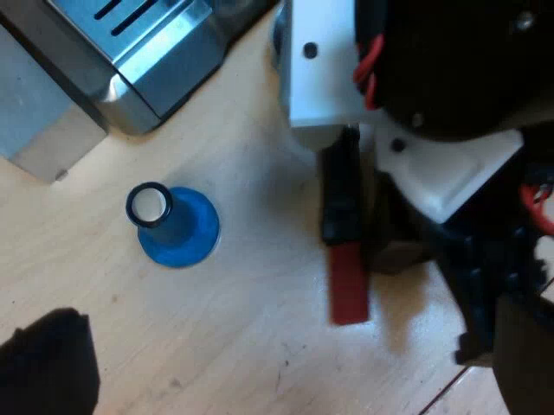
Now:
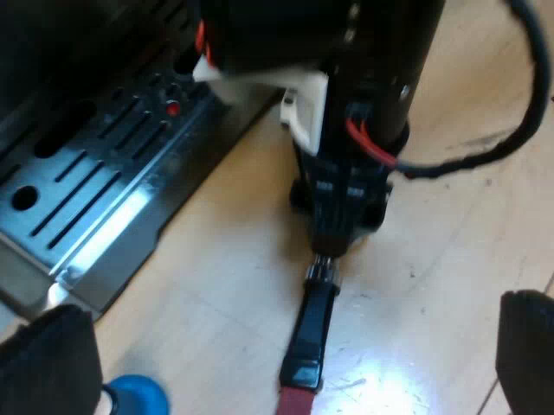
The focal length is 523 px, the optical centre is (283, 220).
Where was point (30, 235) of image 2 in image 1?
[94, 18]
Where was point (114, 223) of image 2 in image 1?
[185, 19]
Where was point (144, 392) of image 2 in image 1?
[198, 205]
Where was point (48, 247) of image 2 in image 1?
[113, 34]
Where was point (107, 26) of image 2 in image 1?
out of view
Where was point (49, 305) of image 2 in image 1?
[109, 97]
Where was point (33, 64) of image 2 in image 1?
out of view
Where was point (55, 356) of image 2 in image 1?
on the gripper
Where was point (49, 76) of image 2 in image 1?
out of view
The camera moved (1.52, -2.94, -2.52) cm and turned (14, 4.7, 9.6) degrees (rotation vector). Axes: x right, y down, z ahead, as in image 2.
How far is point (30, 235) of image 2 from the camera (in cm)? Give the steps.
In image 1: (94, 18)
Lens distortion: small
Corrected for the turn = (94, 18) rotated by (-14, -4.7, -9.6) degrees = (35, 186)
Shift in y = 186 - 235 = -49 px
Pixels from centre = 186 - 220 = -34 px
Depth = (focal length × move down - pixels from centre × move ahead) / shift = (523 × (-2.94) - (-34) × (-2.52)) / (-49) = (-1537.62 - 85.68) / (-49) = -1623.3 / (-49) = 33.1 cm
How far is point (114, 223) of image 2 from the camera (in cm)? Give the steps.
In image 1: (185, 19)
Lens distortion: small
Corrected for the turn = (185, 19) rotated by (-14, -4.7, -9.6) degrees = (126, 174)
Shift in y = 174 - 223 = -49 px
Pixels from centre = 174 - 220 = -46 px
Depth = (focal length × move down - pixels from centre × move ahead) / shift = (523 × (-2.94) - (-46) × (-2.52)) / (-49) = (-1537.62 - 115.92) / (-49) = -1653.54 / (-49) = 33.7 cm
